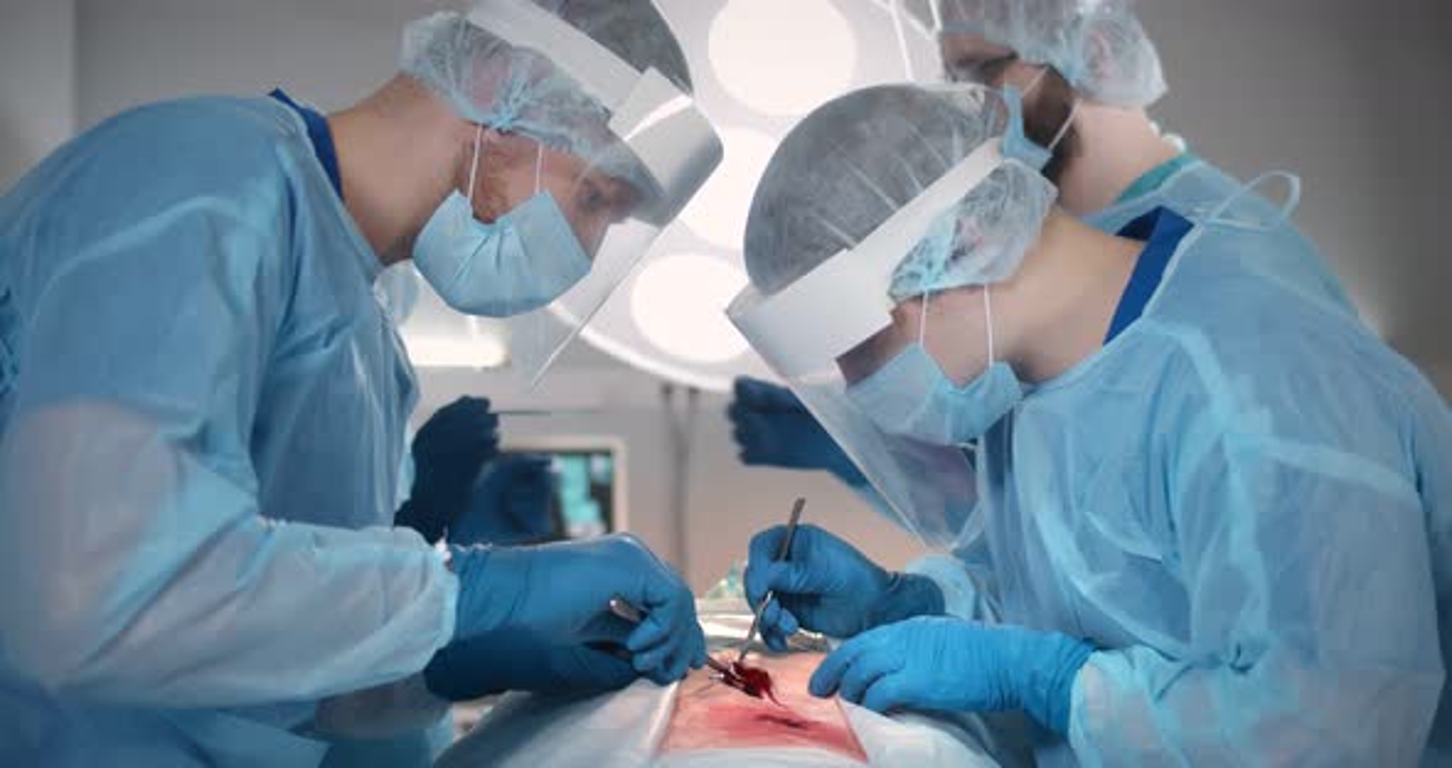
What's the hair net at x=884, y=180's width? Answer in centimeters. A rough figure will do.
23 centimeters

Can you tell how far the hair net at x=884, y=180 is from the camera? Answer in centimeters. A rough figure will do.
154 centimeters

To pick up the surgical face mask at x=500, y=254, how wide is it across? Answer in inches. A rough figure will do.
6 inches

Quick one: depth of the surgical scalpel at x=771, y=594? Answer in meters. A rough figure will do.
1.79 meters

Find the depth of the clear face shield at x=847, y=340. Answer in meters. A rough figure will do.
1.55 meters

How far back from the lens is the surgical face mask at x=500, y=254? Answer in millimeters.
1538 millimeters

